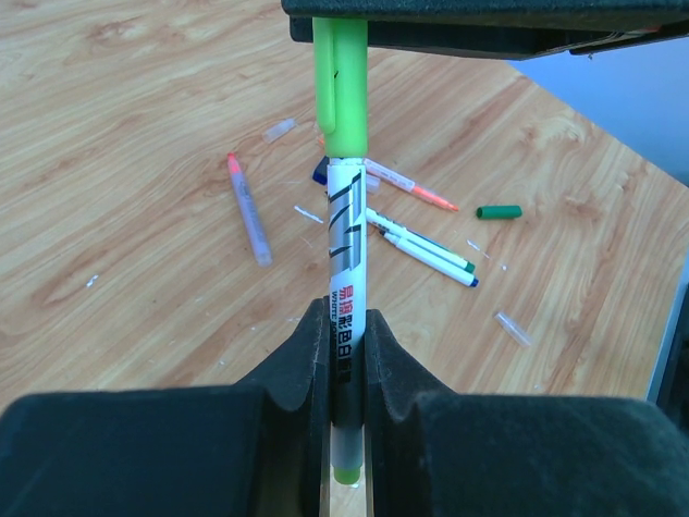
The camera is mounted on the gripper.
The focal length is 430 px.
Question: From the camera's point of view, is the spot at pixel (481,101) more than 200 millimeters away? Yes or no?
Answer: yes

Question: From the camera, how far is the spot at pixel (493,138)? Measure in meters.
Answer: 0.450 meters

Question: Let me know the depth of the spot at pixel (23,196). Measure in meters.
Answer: 0.288 meters

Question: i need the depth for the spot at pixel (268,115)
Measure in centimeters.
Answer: 38.4 centimeters

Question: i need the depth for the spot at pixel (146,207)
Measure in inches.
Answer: 12.1 inches

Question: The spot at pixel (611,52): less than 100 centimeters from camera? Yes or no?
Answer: yes

